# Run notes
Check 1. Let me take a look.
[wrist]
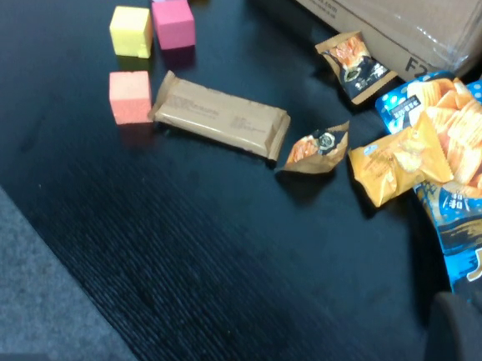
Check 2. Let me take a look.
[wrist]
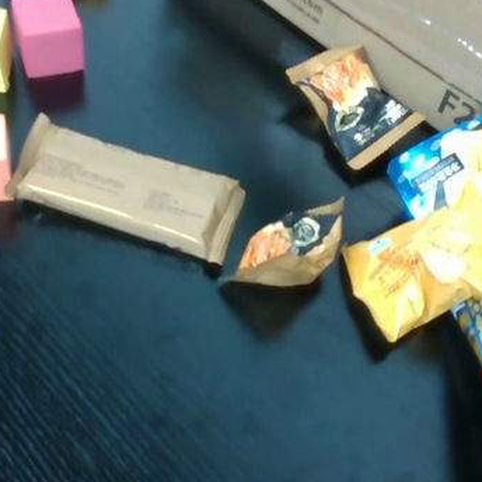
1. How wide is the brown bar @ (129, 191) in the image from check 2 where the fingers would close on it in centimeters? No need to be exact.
5 cm
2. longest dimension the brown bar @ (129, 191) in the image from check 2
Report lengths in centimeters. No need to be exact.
13 cm
